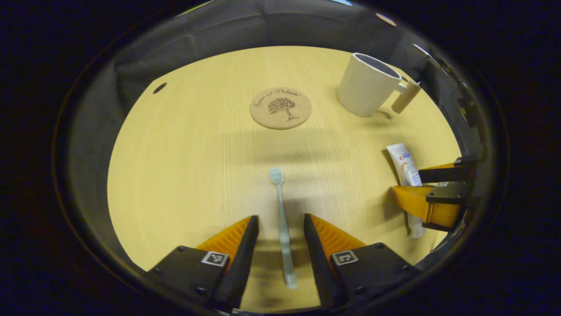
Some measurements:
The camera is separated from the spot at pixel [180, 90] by 27.9 cm.
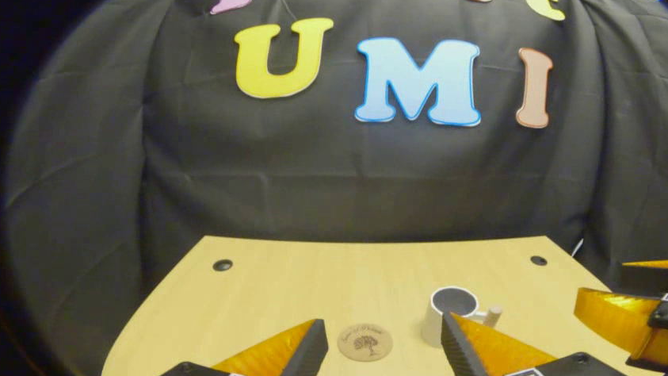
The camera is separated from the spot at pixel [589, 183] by 75.2 cm.
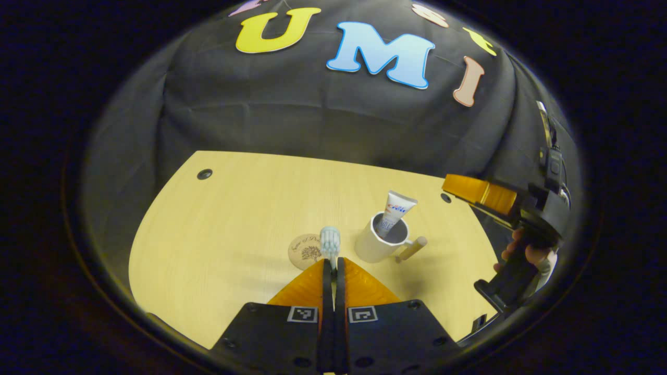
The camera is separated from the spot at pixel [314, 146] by 74.1 cm.
